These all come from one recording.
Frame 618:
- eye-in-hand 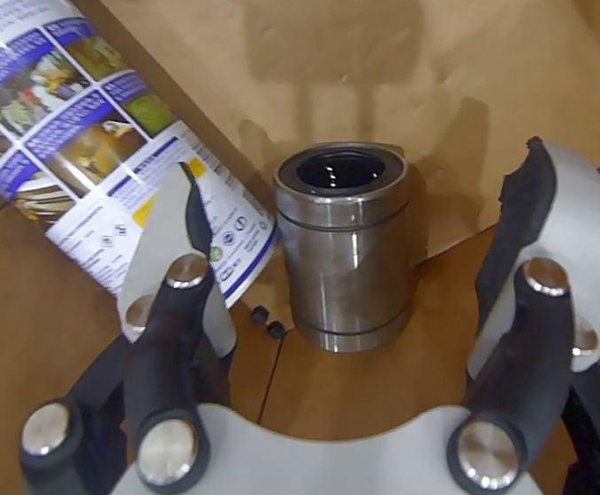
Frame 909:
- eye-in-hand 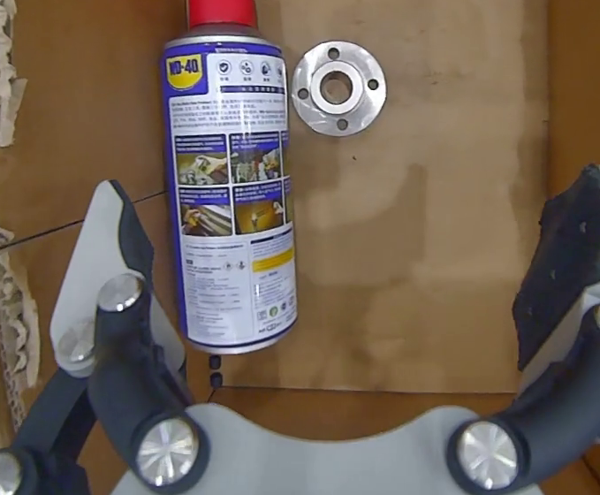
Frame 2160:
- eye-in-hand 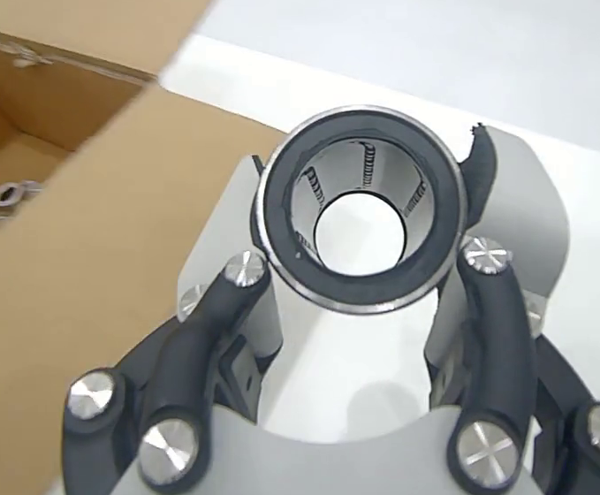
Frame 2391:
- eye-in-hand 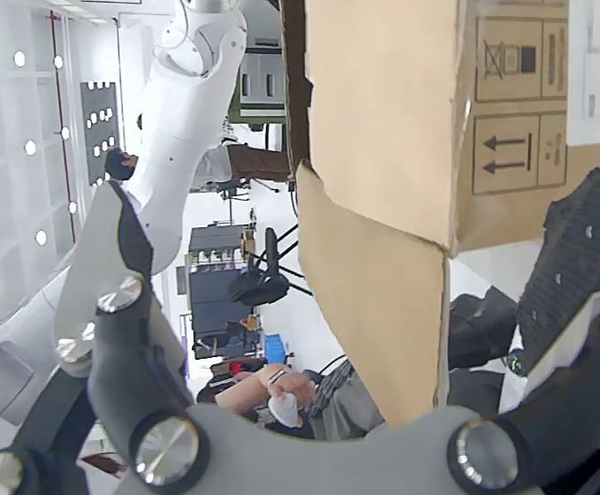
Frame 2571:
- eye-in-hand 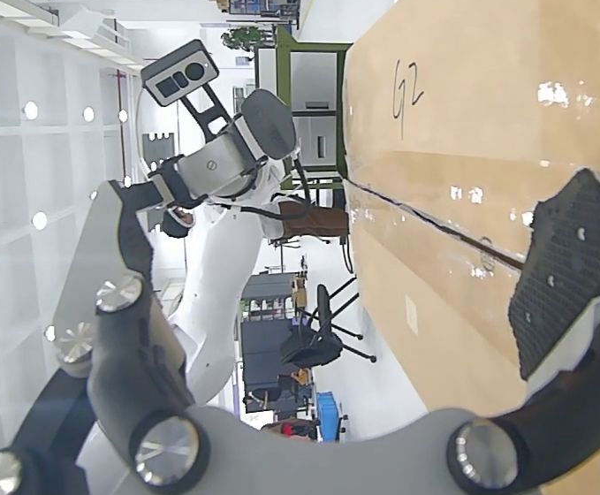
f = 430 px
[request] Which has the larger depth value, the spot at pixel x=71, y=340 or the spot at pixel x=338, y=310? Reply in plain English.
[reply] As for the spot at pixel x=71, y=340 and the spot at pixel x=338, y=310, the farther away is the spot at pixel x=338, y=310.
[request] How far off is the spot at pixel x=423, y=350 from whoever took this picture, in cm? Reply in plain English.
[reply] The spot at pixel x=423, y=350 sits 25.6 cm from the camera.
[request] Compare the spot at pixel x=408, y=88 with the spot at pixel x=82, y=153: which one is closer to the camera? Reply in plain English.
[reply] In the comparison between the spot at pixel x=408, y=88 and the spot at pixel x=82, y=153, the closer to the camera is the spot at pixel x=408, y=88.
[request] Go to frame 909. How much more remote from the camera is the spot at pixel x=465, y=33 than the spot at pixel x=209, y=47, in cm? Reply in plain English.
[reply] The camera's distance to the spot at pixel x=465, y=33 is greater than its distance to the spot at pixel x=209, y=47 by 3.2 cm.
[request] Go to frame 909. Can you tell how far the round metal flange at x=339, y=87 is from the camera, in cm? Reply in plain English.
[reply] In camera coordinates, the round metal flange at x=339, y=87 has a depth of 24.2 cm.
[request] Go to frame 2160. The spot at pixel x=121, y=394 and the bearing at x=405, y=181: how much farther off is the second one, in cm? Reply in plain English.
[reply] Subtracting the depth of the spot at pixel x=121, y=394 from that of the bearing at x=405, y=181 gives 3.1 cm.
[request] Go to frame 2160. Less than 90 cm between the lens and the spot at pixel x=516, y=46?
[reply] Nope.
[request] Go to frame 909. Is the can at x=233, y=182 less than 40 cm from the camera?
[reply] Yep.
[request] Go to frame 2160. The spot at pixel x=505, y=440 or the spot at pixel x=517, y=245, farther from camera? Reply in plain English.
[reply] Between the spot at pixel x=505, y=440 and the spot at pixel x=517, y=245, the greater distance from the camera belongs to the spot at pixel x=517, y=245.
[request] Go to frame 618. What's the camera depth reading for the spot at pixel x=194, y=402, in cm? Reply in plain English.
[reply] Measured from the camera, the spot at pixel x=194, y=402 is 7.4 cm away.
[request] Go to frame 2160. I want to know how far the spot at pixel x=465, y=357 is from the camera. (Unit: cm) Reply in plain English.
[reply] The distance from the camera to the spot at pixel x=465, y=357 is 8.2 cm.
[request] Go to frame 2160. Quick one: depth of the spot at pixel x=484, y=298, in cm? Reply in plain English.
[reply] The distance from the camera to the spot at pixel x=484, y=298 comes out to 7.9 cm.
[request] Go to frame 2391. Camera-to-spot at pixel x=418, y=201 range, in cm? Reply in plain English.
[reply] The camera is separated from the spot at pixel x=418, y=201 by 18.5 cm.
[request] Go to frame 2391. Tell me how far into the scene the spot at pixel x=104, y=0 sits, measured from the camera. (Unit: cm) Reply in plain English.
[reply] The camera sees the spot at pixel x=104, y=0 at a depth of 550.1 cm.
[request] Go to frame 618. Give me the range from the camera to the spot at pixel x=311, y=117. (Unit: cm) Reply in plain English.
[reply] The distance from the camera to the spot at pixel x=311, y=117 comes out to 17.2 cm.
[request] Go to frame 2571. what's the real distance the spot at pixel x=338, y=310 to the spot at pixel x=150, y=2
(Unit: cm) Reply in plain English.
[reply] The distance from the spot at pixel x=338, y=310 to the spot at pixel x=150, y=2 is 450.1 cm.
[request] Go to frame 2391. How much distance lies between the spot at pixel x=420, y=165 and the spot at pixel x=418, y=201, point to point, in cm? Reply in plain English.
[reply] The vector from the spot at pixel x=420, y=165 to the spot at pixel x=418, y=201 has a length of 1.7 cm.
